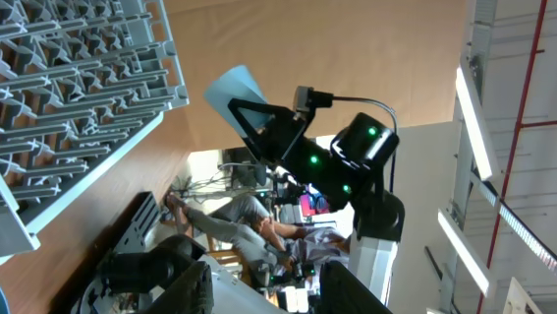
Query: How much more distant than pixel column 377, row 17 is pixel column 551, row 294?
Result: 2689 mm
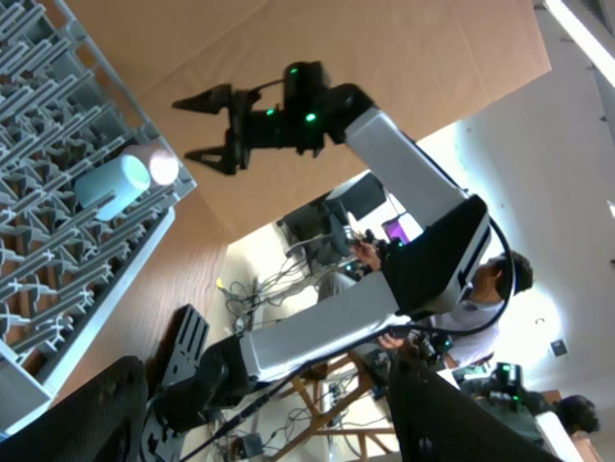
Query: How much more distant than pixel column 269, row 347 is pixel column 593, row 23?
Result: 2157 mm
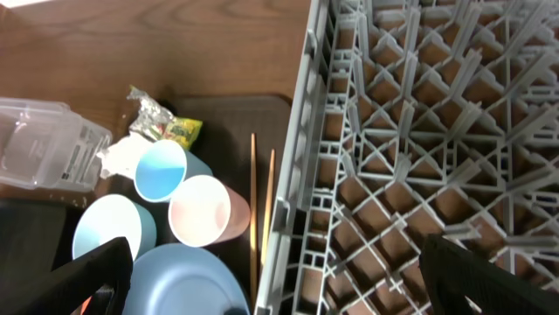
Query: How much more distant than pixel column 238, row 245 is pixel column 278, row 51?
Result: 75 mm
